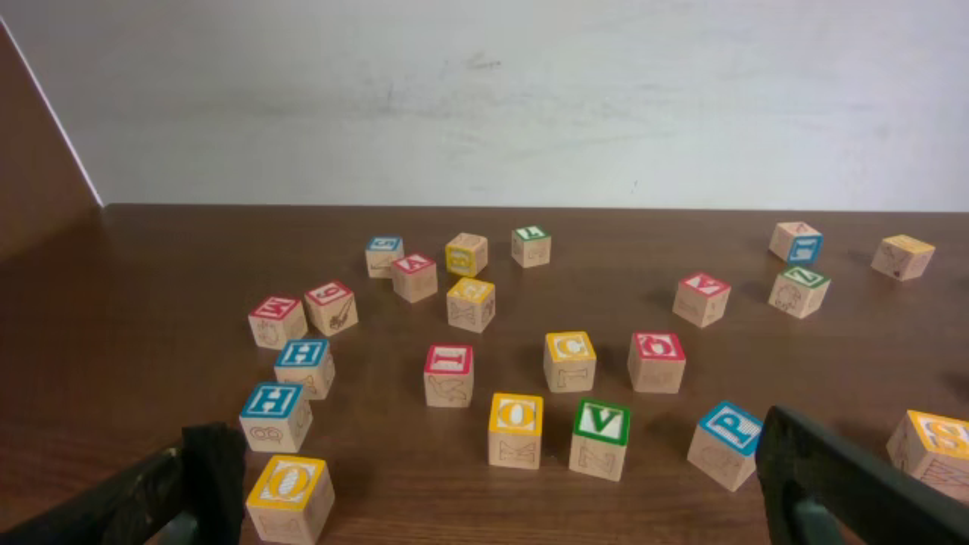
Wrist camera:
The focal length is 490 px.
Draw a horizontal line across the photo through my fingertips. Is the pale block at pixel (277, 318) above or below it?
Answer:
above
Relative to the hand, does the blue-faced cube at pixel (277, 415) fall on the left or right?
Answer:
left
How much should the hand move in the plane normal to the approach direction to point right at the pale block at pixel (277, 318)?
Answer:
15.7 centimeters left / 12.2 centimeters down
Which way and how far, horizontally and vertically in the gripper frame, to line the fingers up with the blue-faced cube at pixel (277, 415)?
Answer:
12.0 centimeters left / 12.8 centimeters down
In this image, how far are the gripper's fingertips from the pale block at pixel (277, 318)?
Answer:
31.7 centimeters
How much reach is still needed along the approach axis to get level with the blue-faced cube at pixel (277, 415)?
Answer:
14.8 centimeters
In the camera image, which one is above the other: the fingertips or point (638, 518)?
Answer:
the fingertips
